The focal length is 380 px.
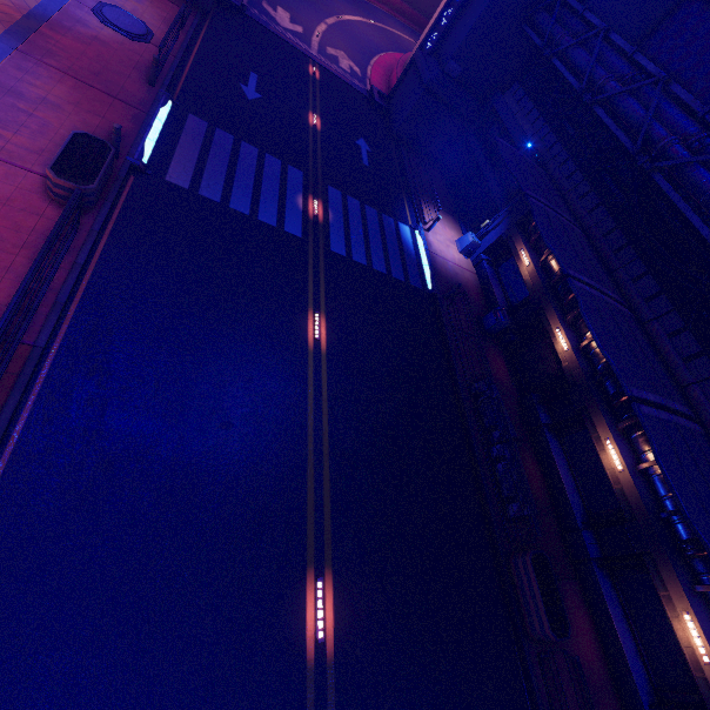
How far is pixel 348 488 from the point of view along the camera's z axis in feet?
34.5

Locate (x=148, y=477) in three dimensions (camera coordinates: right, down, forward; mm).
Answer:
(-4381, 2602, 8065)

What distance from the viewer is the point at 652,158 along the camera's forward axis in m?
13.5

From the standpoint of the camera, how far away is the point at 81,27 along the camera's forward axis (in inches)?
541

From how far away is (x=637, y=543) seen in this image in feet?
39.9

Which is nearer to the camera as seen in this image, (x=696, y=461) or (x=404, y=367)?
(x=696, y=461)

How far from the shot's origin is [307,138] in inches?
755

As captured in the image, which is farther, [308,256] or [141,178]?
[308,256]

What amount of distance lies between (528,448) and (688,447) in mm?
6440

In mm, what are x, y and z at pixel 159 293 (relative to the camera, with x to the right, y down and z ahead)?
(-5367, -1703, 10328)

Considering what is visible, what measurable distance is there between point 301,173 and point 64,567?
16.2m

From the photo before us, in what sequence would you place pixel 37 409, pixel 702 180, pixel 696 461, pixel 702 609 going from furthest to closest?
pixel 702 180, pixel 702 609, pixel 696 461, pixel 37 409

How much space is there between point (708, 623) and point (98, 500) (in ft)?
53.1

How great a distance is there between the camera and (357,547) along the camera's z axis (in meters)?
9.81

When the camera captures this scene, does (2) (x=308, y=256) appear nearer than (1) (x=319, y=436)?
No

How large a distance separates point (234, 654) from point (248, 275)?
985 cm

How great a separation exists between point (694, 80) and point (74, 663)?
2903 cm

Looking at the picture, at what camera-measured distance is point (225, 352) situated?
1052 cm

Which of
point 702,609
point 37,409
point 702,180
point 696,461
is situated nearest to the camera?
point 37,409

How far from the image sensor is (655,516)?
40.1 ft

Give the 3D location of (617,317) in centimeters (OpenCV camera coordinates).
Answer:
(843, -120, 1200)

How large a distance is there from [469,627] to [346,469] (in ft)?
17.7

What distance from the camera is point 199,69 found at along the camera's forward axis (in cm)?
1691
